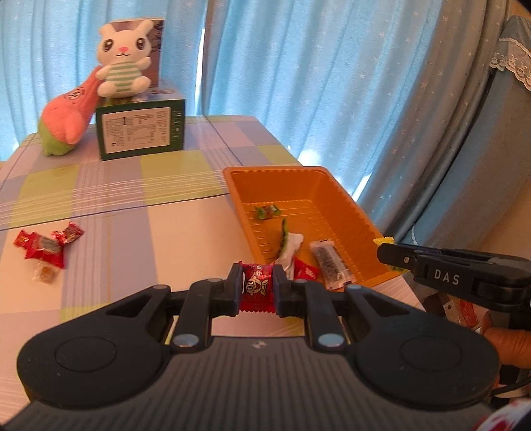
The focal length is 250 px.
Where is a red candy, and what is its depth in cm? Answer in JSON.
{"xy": [257, 295], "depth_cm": 13.1}
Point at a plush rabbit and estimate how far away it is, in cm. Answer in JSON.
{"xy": [124, 51], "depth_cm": 38.1}
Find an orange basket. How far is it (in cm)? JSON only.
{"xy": [318, 208], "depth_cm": 48.9}
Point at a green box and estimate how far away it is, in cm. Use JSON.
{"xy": [146, 123], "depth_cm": 47.8}
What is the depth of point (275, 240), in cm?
40.6
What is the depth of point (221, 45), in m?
0.67
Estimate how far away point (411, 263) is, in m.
0.16
